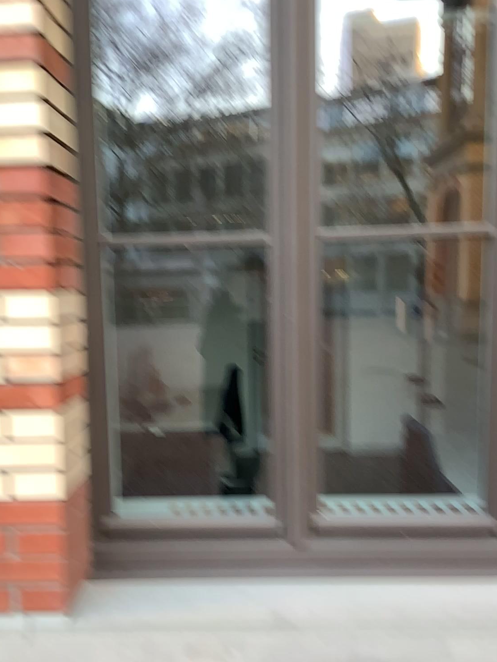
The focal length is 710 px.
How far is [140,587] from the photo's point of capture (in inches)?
70.7

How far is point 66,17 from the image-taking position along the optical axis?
160 centimetres

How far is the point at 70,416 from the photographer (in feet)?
5.46

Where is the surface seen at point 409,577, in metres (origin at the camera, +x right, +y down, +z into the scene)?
(0.41, 0.64, 1.81)

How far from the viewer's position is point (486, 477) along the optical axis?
1.88m

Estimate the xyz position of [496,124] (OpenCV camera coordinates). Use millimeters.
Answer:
(612, -509, 1790)

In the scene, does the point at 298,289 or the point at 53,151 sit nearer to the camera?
the point at 53,151

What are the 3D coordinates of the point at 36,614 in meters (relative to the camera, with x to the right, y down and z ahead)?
(-0.51, 0.68, 1.67)

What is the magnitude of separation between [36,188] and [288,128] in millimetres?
642

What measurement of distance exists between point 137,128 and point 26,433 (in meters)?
0.84

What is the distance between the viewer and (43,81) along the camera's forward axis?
1.64 meters

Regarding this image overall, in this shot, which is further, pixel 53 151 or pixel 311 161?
pixel 311 161

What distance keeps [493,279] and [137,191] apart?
0.95m

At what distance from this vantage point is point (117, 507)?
1.93 metres

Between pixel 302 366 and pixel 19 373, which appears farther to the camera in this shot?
pixel 302 366

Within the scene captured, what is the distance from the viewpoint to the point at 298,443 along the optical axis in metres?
1.85

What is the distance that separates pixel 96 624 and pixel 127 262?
916mm

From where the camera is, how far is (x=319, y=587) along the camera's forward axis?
177 centimetres

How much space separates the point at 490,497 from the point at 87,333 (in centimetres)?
112

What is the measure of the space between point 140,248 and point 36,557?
820mm

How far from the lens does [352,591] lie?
5.75ft
